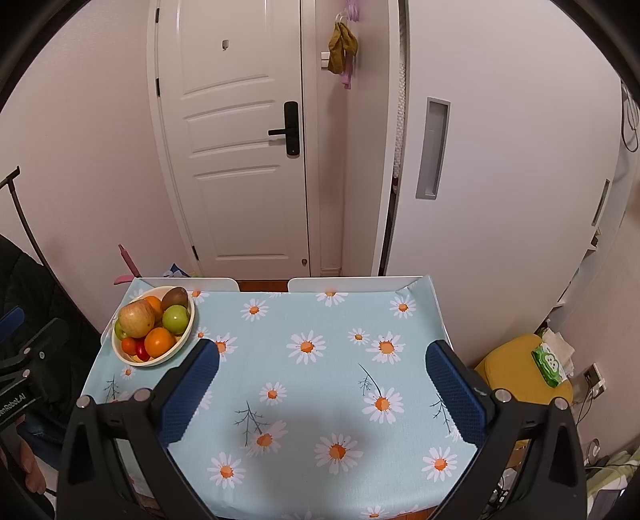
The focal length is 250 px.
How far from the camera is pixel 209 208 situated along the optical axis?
125.7 cm

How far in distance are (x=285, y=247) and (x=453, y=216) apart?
110.8cm

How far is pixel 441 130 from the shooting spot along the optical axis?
0.336 m

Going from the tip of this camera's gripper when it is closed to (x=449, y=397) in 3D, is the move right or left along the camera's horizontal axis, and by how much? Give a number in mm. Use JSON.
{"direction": "right", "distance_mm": 54}

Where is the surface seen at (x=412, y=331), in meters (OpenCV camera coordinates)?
(0.161, 0.104, 0.403)

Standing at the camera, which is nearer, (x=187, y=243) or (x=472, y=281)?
(x=472, y=281)

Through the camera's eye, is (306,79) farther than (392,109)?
Yes

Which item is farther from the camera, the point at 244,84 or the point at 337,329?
the point at 244,84

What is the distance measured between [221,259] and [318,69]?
48.52 inches

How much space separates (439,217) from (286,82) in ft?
3.020

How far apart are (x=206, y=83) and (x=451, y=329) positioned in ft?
4.753

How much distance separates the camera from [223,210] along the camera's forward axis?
1.273 meters

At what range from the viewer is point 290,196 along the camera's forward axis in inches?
48.57

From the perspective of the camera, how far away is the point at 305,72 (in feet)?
2.676

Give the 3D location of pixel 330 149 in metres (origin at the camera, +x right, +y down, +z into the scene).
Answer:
(0.044, -0.582, 1.065)

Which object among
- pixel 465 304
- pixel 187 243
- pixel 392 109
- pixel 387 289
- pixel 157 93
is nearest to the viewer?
pixel 392 109

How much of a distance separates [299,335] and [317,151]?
3.141 feet

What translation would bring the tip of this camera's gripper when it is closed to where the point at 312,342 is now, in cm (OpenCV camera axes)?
(-1.5, 7.9, 26.3)

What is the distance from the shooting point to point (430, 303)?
0.398 metres

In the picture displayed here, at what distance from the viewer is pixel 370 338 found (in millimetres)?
395

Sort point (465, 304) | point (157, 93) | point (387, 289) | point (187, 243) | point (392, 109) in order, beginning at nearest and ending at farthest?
point (392, 109) → point (387, 289) → point (465, 304) → point (157, 93) → point (187, 243)

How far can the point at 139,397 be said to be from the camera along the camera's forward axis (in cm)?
6.1

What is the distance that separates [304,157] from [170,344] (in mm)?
1023

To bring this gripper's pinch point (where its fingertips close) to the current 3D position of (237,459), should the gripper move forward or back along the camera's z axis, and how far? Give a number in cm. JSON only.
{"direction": "forward", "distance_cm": 10.9}

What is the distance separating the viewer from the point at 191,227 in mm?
1332

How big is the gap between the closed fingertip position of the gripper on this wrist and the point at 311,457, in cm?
23.3

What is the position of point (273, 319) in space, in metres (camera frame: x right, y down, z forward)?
(-0.086, 0.084, 0.430)
